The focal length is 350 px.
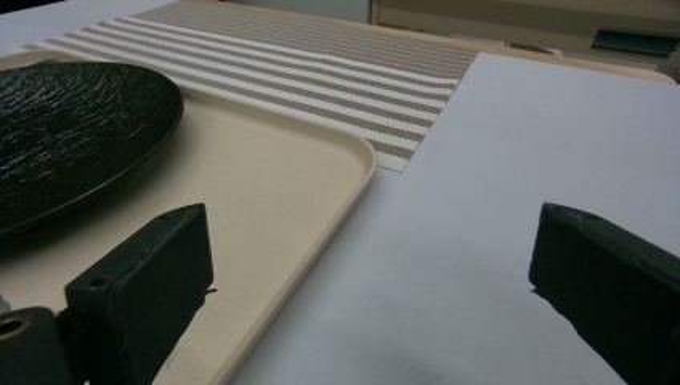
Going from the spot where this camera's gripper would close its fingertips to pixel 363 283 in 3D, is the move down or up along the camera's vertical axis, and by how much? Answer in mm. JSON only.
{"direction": "down", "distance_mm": 32}

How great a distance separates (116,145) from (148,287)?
0.18 metres

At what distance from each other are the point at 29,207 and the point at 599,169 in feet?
1.07

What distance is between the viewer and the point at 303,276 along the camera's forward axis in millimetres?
151

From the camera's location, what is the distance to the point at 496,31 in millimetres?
1258

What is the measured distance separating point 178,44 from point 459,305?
397mm

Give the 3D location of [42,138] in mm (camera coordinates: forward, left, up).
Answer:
(227, 194, 36)

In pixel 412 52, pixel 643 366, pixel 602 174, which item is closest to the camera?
pixel 643 366

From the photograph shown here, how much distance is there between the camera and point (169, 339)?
0.07m

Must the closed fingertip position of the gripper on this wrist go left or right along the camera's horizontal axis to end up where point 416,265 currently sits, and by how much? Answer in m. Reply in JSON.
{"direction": "right", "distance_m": 0.028}

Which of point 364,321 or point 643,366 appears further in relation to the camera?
point 364,321

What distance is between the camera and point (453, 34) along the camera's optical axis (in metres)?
1.33

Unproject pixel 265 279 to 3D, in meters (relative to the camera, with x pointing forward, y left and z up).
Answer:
(0.157, 0.033, -0.039)

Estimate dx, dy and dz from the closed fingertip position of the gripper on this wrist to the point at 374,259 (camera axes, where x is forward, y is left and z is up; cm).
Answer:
(5.6, -0.8, -2.3)

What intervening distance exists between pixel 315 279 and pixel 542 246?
0.10 metres

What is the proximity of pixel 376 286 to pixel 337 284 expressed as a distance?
0.02m

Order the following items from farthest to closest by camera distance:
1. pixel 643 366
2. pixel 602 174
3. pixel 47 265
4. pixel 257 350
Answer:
pixel 602 174
pixel 47 265
pixel 257 350
pixel 643 366

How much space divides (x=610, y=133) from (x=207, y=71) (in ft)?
1.13

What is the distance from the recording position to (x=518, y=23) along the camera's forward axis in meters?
1.21

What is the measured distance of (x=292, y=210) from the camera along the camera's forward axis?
18.9cm

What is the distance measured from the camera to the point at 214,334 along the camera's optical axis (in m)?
0.14

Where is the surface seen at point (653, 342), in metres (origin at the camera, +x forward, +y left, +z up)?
(0.062, -0.056, -0.027)

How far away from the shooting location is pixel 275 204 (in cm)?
19.2

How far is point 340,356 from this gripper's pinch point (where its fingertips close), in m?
0.06

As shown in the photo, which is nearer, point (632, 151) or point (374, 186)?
point (374, 186)

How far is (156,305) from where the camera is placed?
6.8 centimetres

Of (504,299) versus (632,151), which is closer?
(504,299)
